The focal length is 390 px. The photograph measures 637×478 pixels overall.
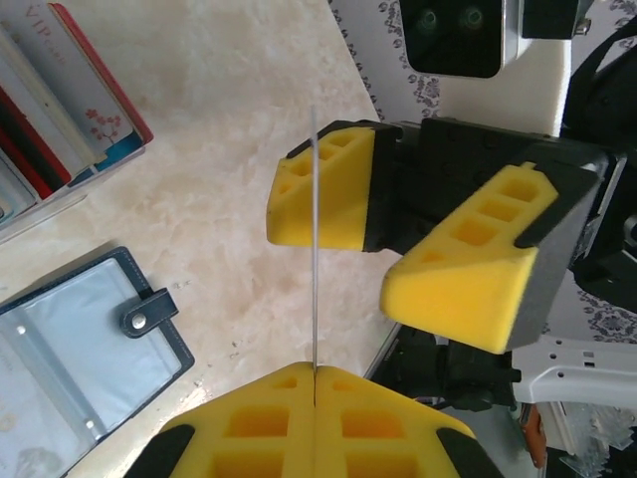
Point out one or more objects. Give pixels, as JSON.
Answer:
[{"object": "card", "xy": [315, 248]}]

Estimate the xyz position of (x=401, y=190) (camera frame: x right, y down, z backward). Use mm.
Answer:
(43, -25, -190)

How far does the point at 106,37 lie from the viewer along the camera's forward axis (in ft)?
1.02

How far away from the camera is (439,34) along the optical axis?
5.74 inches

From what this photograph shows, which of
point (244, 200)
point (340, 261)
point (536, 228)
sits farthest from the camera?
point (340, 261)

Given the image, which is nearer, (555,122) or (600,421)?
(555,122)

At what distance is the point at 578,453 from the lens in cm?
51.4

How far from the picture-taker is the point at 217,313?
335mm

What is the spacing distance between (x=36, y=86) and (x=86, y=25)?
0.438ft

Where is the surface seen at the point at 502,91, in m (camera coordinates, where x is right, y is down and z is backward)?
(0.074, -0.058, -0.150)

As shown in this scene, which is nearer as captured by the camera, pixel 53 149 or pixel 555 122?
pixel 555 122

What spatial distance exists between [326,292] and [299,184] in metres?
0.31

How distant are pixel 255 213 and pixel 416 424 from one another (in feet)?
1.11

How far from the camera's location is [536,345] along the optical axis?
1.314 ft

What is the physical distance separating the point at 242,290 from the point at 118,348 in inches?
4.78

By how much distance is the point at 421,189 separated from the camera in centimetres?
18.1

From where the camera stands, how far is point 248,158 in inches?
15.65

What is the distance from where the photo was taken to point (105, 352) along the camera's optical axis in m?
0.25
